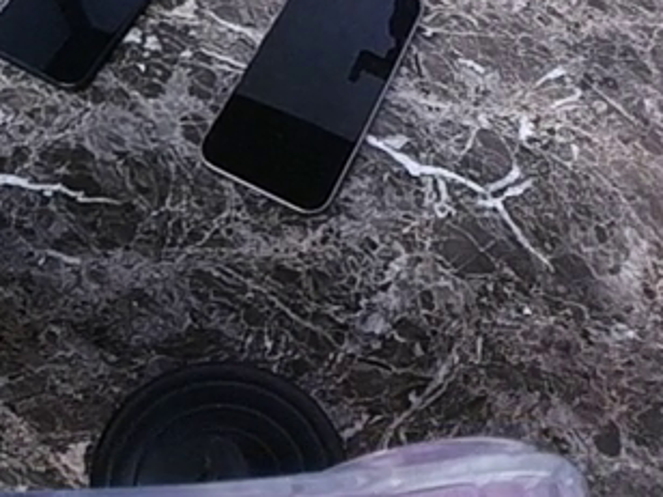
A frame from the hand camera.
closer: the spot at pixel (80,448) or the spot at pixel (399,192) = The spot at pixel (80,448)
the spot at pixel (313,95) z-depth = 37.4 centimetres
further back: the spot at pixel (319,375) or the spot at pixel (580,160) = The spot at pixel (580,160)
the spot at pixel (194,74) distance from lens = 37.7 centimetres
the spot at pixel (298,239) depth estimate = 35.7 centimetres
